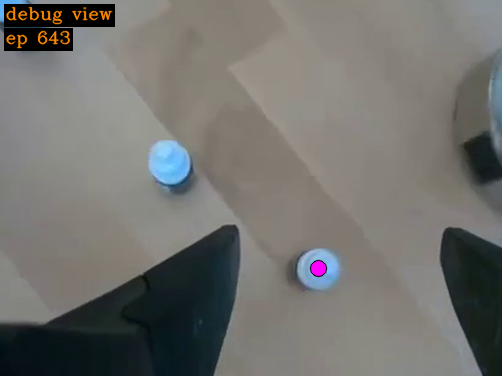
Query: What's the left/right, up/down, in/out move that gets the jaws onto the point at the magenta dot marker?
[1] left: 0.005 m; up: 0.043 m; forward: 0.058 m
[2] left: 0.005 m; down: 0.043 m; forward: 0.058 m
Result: 2
